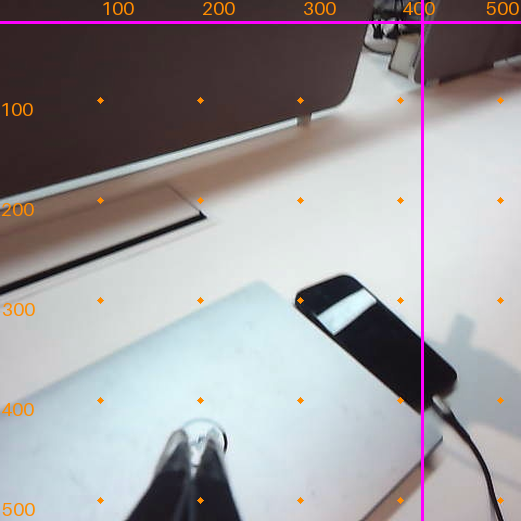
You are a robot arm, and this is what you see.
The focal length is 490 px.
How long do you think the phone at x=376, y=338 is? 16.4 cm
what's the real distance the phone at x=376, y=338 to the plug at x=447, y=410 8.8 cm
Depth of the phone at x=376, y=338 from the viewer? 48.4 cm
